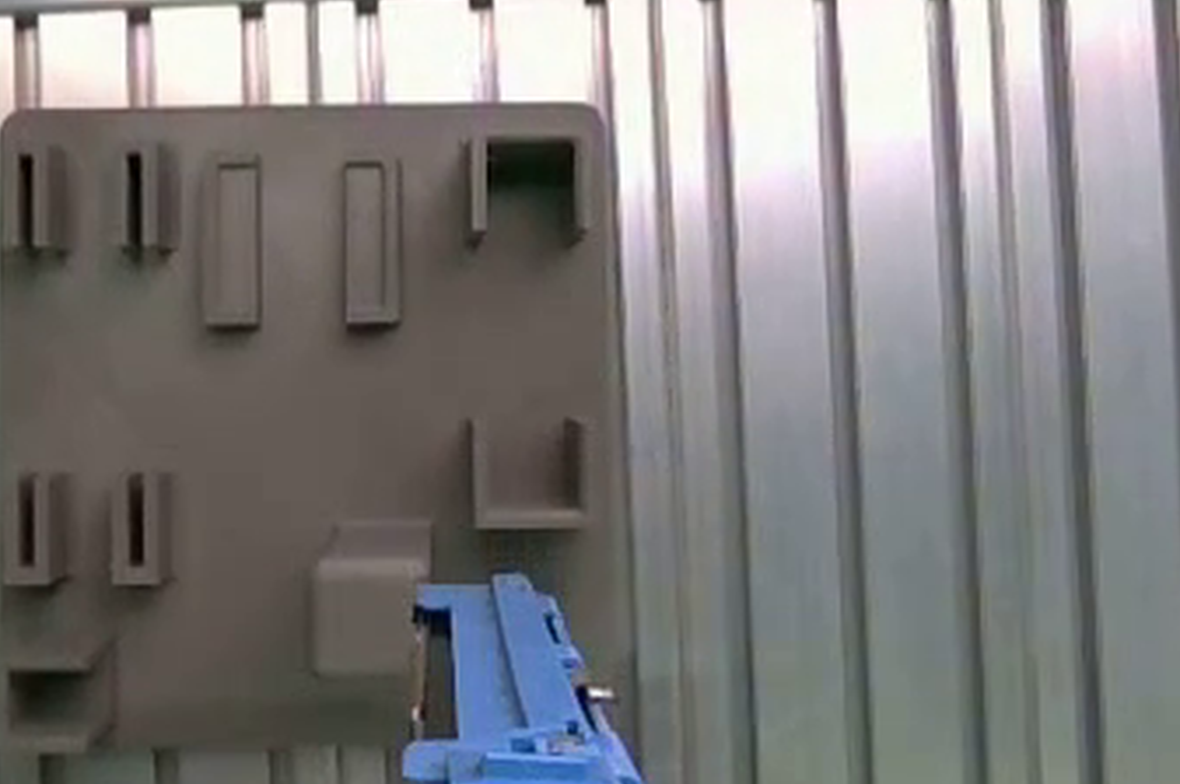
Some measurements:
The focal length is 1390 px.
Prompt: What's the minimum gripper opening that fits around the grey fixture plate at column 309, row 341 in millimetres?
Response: Looks like 208 millimeters.

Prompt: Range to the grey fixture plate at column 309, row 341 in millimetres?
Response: The camera is 467 millimeters from the grey fixture plate at column 309, row 341.

